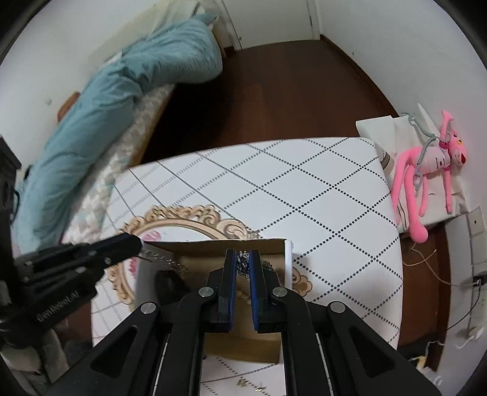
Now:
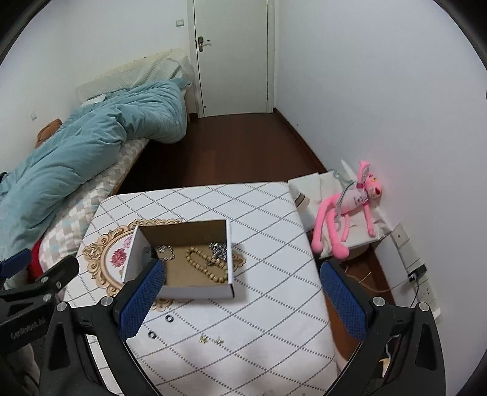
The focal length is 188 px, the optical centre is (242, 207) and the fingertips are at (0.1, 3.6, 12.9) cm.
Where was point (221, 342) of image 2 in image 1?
[262, 388]
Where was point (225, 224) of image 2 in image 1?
[284, 245]
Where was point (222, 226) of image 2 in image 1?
[279, 244]
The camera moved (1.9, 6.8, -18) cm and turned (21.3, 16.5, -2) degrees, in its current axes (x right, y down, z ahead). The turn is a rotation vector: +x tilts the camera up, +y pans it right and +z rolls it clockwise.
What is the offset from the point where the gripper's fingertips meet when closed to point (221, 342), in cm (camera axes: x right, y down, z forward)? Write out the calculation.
In image 1: (262, 388)
Lens distortion: too large to triangulate
Depth ~ 24.4 cm
Right of the camera ~ -3.4 cm
Down from the camera ~ 21.8 cm
Offset = (right, down, depth) - fingertips = (-3.4, 21.8, 24.4) - (0.1, 3.6, 12.9) = (-3.5, 18.2, 11.5) cm
Between the fingers? no
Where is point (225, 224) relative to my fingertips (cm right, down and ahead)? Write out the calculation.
In image 1: (284, 245)
Lens distortion: small
With the camera's turn undone = (284, 245) rotated by (-21.3, -16.5, 2) degrees = (228, 327)
Shift in y = 327 - 224 = 103 px
Pixels from centre = 327 - 207 = 120 px
Depth = (focal length * move down - pixels from centre * move ahead) / shift = (188 * 6.8 - 120 * (-18)) / 103 = (1278.4 - (-2160)) / 103 = 3438.4 / 103 = 33.4 cm
Right of the camera ~ -2.9 cm
Down from the camera ~ 3.2 cm
Offset = (right, down, depth) - fingertips = (-2.9, 3.2, 33.4) - (0.1, 3.6, 12.9) = (-3.0, -0.4, 20.5) cm
Between the fingers? no
